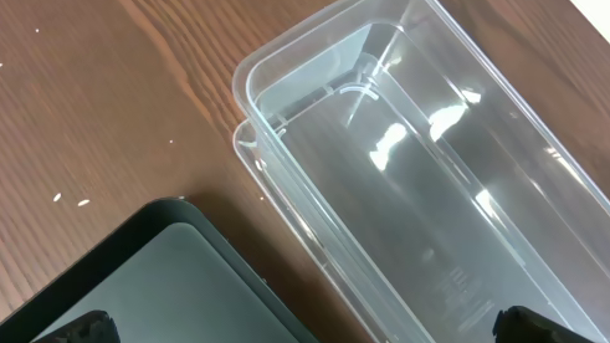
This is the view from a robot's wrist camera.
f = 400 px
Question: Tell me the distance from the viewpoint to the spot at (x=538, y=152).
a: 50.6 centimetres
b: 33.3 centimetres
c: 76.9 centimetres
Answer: b: 33.3 centimetres

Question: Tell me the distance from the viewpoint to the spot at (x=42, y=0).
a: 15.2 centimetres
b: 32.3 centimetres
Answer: b: 32.3 centimetres

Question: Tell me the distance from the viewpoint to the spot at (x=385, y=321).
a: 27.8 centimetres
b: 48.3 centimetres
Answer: a: 27.8 centimetres

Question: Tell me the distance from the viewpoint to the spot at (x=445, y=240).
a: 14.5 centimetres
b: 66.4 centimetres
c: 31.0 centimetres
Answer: c: 31.0 centimetres

